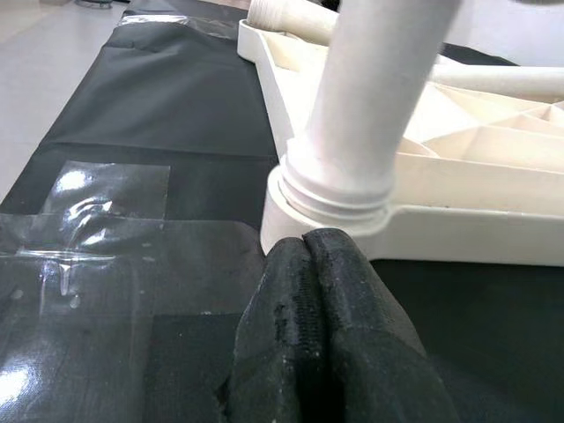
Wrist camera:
| point (x=263, y=16) → the socket @ (x=326, y=206) length | 0.333 metres |
| the socket @ (x=326, y=206) range from camera | 0.143 metres |
| point (x=428, y=59) distance to camera | 0.116 metres |
| point (x=133, y=286) or point (x=263, y=16) farther away | point (x=263, y=16) |
| point (x=185, y=205) or point (x=193, y=159) in front | point (x=185, y=205) |
